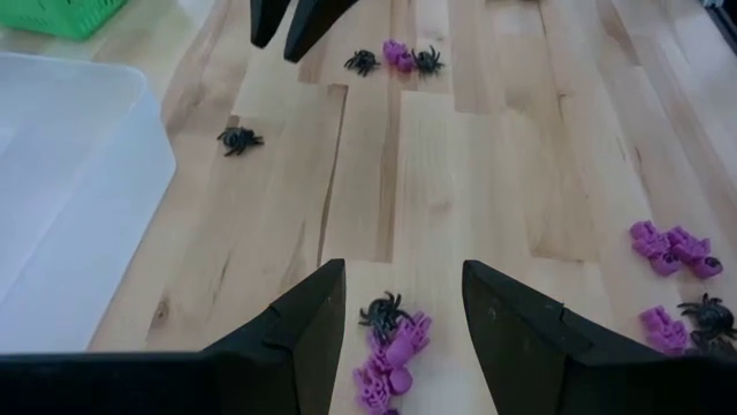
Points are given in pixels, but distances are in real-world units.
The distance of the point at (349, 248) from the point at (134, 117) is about 14.0 cm.
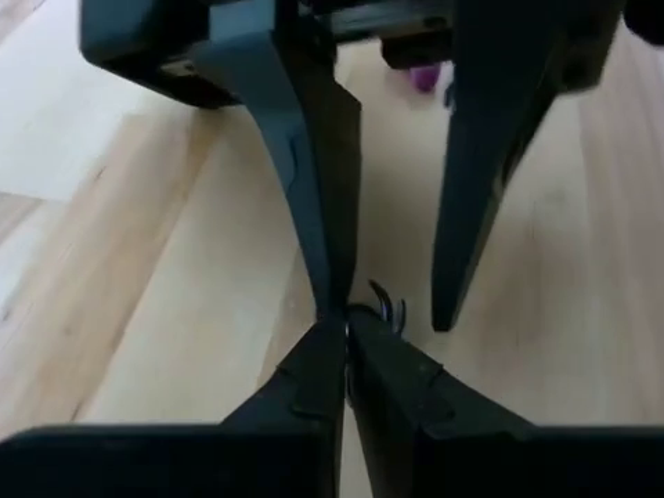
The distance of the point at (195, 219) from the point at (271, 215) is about 2.6 cm.
